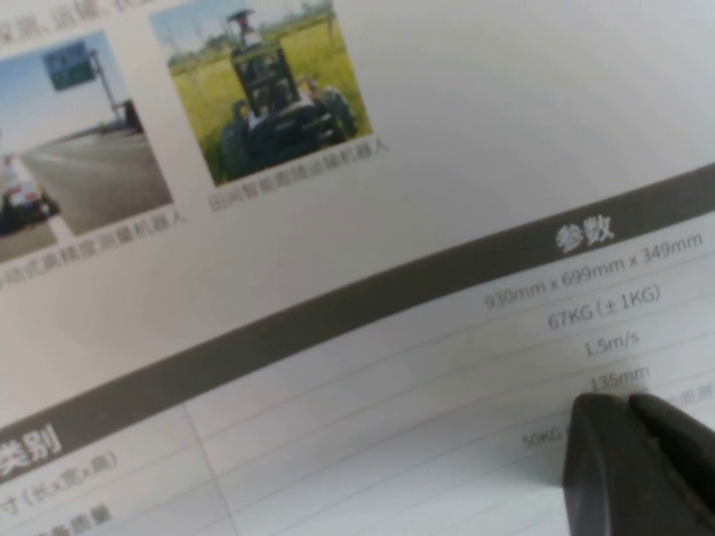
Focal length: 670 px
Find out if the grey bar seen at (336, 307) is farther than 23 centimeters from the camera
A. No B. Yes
A.
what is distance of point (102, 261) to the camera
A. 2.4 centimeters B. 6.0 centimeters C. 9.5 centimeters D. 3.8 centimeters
C.
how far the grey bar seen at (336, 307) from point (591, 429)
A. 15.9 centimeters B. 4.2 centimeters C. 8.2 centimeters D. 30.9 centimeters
B.
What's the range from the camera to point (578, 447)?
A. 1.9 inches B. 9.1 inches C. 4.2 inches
C.
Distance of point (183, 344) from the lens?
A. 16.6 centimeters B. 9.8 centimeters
B.
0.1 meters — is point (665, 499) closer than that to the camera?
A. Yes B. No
A.
